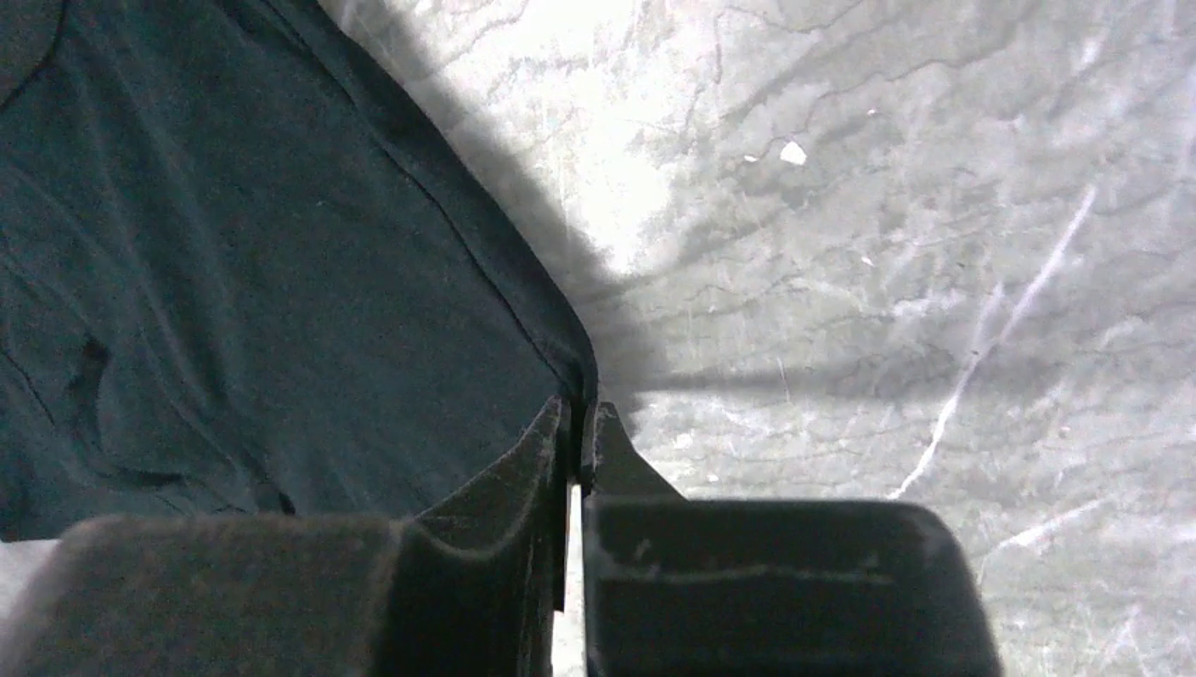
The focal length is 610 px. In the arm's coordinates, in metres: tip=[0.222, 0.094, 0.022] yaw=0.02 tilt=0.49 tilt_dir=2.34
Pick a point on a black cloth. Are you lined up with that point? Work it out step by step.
Black cloth: pixel (292, 334)
Spot straight below the gripper: (605, 382)
Gap right in the picture ~ -0.100 m
Gap up in the picture ~ -0.001 m
Picture right, in the arm's axes = (cos(yaw), sin(yaw)) = (cos(0.02), sin(0.02)) = (1.000, 0.020)
Picture up, in the arm's axes = (-sin(yaw), cos(yaw)) = (-0.020, 1.000)
Move = gap right * picture right + gap up * picture up = -0.100 * (1.000, 0.020) + (-0.001) * (-0.020, 1.000) = (-0.100, -0.003) m
New position = tip + move = (0.222, 0.094) + (-0.100, -0.003) = (0.122, 0.091) m
Distance to move = sqrt((-0.100)**2 + (-0.003)**2) = 0.100 m
Lined up (within 0.02 m)? 0.100 >= 0.02, so no
